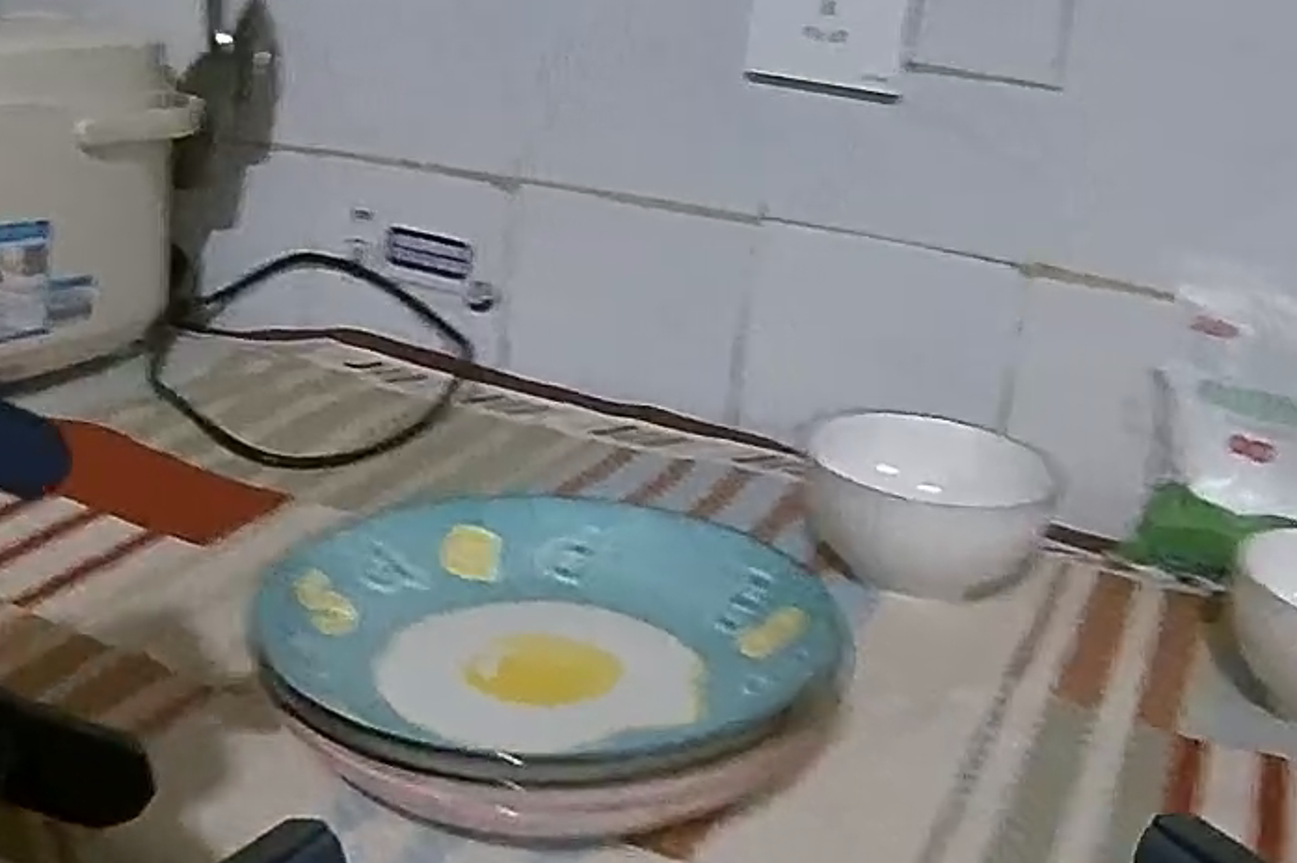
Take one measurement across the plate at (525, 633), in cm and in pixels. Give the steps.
Physical size ~ 19.7 cm
Opposite edges: (250, 633), (845, 633)
Apparent size = 845 - 250 = 595 px
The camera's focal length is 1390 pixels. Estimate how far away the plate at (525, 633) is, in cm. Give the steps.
Distance = focal length * physical size / apparent size = 1390 * 19.7 / 595 = 46.0 cm
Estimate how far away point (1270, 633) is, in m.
0.52
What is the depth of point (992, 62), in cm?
66.5
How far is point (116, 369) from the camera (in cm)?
78.5
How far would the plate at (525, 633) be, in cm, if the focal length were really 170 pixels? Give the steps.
Distance = focal length * physical size / apparent size = 170 * 19.7 / 595 = 5.6 cm
